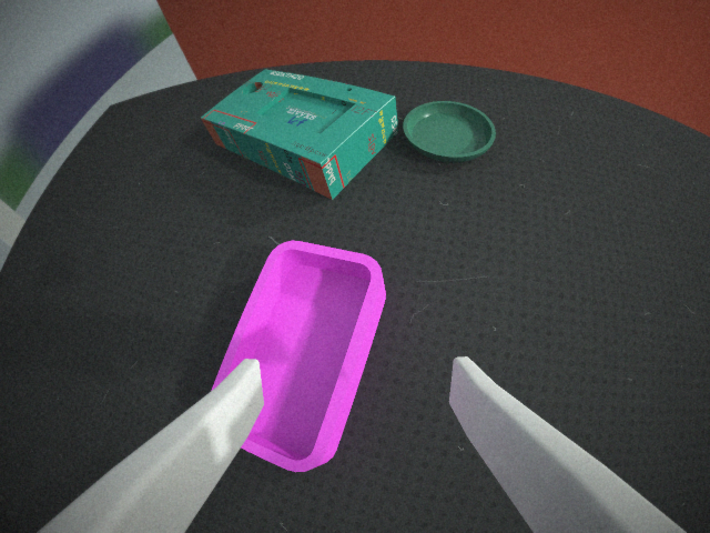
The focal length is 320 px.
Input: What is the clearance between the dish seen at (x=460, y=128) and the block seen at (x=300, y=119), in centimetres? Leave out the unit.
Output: 0.6
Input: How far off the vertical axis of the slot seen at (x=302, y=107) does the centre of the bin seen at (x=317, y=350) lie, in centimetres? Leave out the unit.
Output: 22.6
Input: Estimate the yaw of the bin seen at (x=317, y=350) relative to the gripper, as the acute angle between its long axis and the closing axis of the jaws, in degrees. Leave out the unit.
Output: 71
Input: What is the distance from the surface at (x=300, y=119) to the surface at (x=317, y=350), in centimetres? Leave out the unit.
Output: 21.6
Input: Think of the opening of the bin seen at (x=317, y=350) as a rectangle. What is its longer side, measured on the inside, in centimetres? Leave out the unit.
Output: 13.0
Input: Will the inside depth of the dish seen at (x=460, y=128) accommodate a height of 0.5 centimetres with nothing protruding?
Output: yep
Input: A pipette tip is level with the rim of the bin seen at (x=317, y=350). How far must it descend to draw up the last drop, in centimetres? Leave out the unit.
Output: 2.4
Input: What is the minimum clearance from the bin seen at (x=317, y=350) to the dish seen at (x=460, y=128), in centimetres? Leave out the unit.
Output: 12.5
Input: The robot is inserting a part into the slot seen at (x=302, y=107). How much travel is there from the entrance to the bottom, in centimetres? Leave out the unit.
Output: 0.7
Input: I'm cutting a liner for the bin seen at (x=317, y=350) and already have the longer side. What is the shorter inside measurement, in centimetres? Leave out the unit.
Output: 7.0
